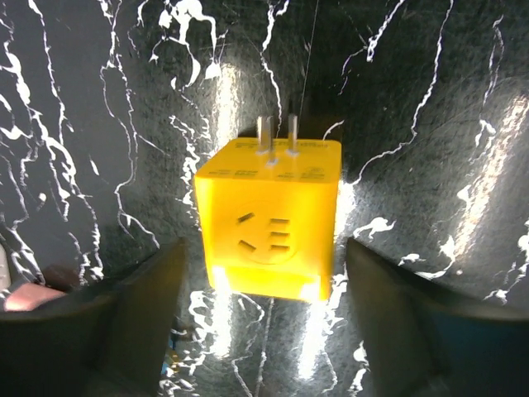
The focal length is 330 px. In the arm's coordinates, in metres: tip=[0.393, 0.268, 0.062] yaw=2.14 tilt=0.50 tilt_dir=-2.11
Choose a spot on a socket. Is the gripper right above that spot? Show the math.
Socket: at (269, 222)
Going straight down, the gripper lands at: (263, 244)
Error right in the picture ≈ 0.005 m
Error up in the picture ≈ 0.018 m
Picture right, in the arm's axes = (cos(yaw), sin(yaw)) = (cos(2.14), sin(2.14)) = (-0.539, 0.842)
Picture up, in the arm's axes = (-sin(yaw), cos(yaw)) = (-0.842, -0.539)
Move = error right × picture right + error up × picture up = 0.005 × (-0.539, 0.842) + 0.018 × (-0.842, -0.539) = (-0.018, -0.005) m
Target = tip + move = (0.393, 0.268) + (-0.018, -0.005) = (0.375, 0.263) m
Distance to move = √((-0.018)² + (-0.005)²) = 0.019 m
Lined up (within 0.02 m)? 0.019 < 0.02, so yes
